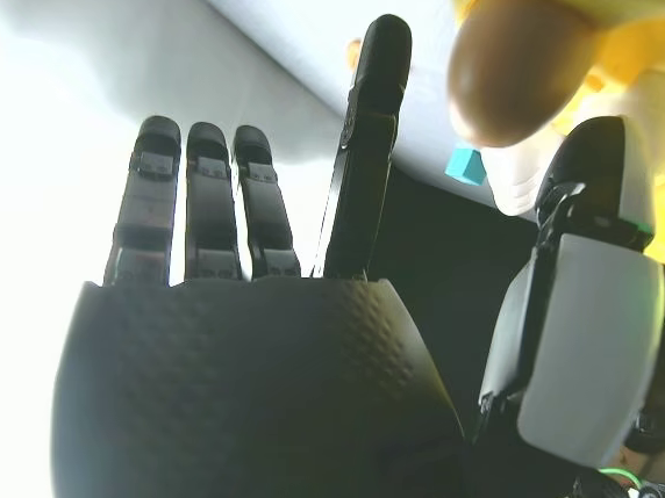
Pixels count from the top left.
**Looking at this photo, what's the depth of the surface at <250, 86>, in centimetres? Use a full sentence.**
The surface at <250, 86> appears at a camera distance of 39.6 centimetres.

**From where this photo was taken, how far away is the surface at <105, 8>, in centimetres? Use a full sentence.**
In this image, the depth of the surface at <105, 8> is roughly 28.8 centimetres.

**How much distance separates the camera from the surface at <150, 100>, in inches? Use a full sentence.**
The distance between the lens and the surface at <150, 100> is 13.2 inches.

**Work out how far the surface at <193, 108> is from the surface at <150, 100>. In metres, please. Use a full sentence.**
As the crow flies, the surface at <193, 108> to the surface at <150, 100> is 0.041 metres.

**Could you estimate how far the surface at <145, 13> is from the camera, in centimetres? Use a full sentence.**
The surface at <145, 13> is at a depth of 30.7 centimetres.

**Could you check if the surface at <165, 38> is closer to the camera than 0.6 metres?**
Yes

